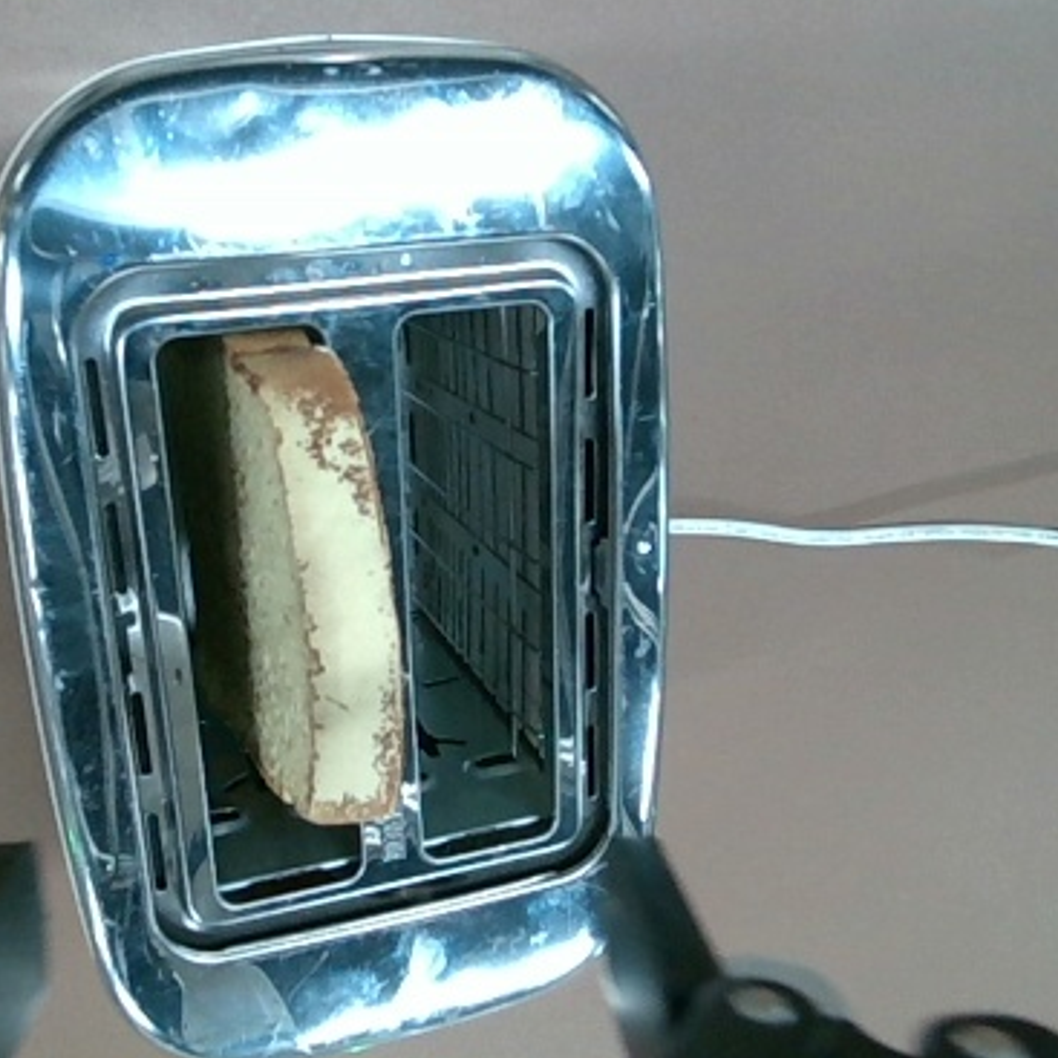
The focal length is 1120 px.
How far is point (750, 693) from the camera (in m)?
0.52
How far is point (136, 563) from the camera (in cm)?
23.9
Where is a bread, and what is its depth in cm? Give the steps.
Pixel: (295, 641)
Opposite edges: (258, 331), (319, 823)
Span in pixels = sqrt((319 - 258)^2 + (823 - 331)^2) = 496 px
Actual span ≈ 10.5 cm
Depth = focal length * actual span / span in pixels = 1120 * 10.5 / 496 = 23.7 cm
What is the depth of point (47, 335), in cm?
21.9
